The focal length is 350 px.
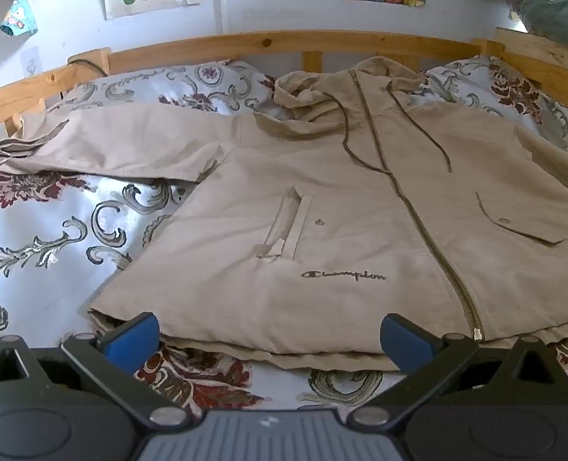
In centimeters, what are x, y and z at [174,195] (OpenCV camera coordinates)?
(-14.4, -4.7, 44.0)

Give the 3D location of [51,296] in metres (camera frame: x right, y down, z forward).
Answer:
(-0.191, 0.054, 0.235)

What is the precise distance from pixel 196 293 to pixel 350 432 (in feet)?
0.777

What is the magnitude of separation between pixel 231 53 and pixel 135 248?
0.580 m

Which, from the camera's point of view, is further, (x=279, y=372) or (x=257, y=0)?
(x=257, y=0)

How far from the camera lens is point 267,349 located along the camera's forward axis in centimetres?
23.9

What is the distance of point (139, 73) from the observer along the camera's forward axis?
605 mm

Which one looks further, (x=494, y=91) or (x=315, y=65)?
(x=315, y=65)

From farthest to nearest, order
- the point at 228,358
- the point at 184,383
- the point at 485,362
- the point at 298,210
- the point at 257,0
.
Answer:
the point at 257,0 > the point at 298,210 > the point at 228,358 > the point at 184,383 > the point at 485,362

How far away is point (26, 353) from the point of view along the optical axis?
0.068 metres

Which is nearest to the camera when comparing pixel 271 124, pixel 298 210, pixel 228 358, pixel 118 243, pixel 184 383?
pixel 184 383

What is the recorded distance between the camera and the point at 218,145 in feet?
1.556

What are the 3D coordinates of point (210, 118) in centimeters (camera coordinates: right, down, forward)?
(-12.8, -19.7, 58.0)

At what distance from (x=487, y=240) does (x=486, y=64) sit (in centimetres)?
58.4

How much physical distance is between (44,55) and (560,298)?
1151mm

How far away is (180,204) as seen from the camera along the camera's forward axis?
43.2 cm

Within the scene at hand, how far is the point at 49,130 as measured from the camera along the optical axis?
1.251ft

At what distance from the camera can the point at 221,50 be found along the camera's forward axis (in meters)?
0.718

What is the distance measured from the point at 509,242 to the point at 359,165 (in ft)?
0.871

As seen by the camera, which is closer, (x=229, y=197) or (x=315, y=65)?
(x=229, y=197)

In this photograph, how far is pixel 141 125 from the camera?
491mm

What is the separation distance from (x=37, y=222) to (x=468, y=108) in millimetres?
725

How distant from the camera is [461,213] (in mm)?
408
